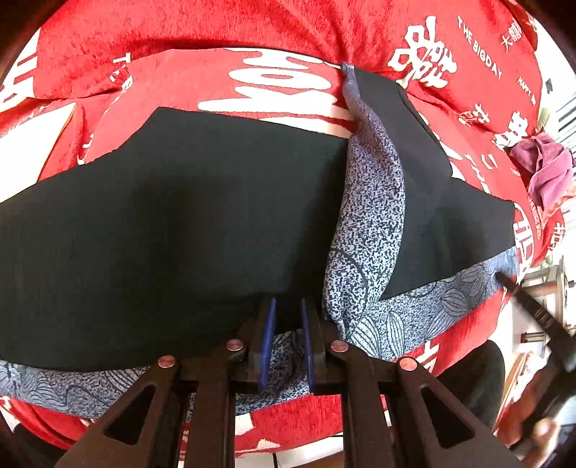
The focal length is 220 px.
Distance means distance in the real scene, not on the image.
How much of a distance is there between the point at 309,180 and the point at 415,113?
249 mm

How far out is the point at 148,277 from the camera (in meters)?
0.108

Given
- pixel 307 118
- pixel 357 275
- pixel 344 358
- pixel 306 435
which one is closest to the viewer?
pixel 344 358

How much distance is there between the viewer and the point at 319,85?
0.247m

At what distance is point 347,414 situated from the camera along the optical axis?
48 mm

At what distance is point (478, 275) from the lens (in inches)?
7.33

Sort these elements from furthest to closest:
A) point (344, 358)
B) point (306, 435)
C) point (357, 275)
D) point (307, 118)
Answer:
point (307, 118) → point (306, 435) → point (357, 275) → point (344, 358)

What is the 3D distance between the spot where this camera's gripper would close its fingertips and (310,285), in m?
0.017

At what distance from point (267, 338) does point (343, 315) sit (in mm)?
41

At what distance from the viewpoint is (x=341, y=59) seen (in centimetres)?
29.8

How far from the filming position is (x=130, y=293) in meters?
0.102

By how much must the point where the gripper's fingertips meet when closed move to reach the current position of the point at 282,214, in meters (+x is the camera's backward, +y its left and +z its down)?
(-0.009, 0.005, -0.054)

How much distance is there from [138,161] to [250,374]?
0.149 m

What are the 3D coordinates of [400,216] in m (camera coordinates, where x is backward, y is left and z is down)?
(-0.117, -0.064, -0.017)

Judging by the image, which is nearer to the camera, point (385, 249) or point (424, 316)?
point (385, 249)

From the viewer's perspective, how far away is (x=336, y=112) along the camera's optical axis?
22.2cm

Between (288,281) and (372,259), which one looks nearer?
(372,259)

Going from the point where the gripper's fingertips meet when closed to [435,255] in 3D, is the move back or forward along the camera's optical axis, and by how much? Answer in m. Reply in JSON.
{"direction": "forward", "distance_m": 0.038}

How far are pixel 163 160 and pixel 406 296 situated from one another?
200 millimetres

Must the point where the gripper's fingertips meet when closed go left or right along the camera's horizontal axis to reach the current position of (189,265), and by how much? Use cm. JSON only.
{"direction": "left", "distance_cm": 5.7}

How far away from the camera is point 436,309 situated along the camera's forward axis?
15.6cm

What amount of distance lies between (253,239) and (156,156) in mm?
91

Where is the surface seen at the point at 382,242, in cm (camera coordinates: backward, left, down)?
(-11.3, -5.0, -0.2)

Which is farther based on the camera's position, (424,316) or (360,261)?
(424,316)

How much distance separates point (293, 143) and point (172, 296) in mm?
133

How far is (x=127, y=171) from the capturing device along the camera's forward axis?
11.8 cm

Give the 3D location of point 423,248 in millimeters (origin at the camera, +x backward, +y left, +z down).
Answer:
(-166, -115, 3)
